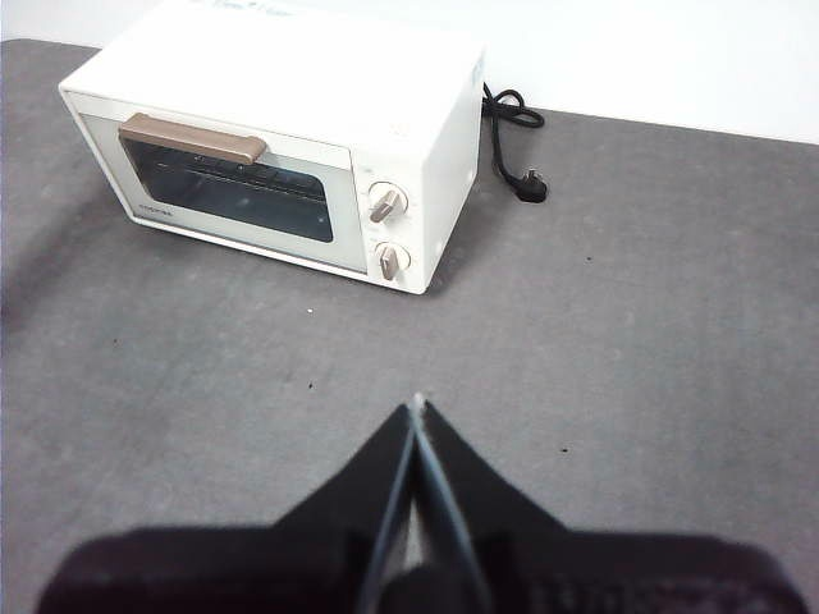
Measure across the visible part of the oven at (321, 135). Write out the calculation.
Physical span ≈ 41.7 cm
Endpoints: (71, 74), (476, 173)
Span in pixels = sqrt((476 - 71)^2 + (173 - 74)^2) = 417 px
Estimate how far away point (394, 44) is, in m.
0.570
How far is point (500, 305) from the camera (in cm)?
62.6
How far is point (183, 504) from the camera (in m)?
0.493
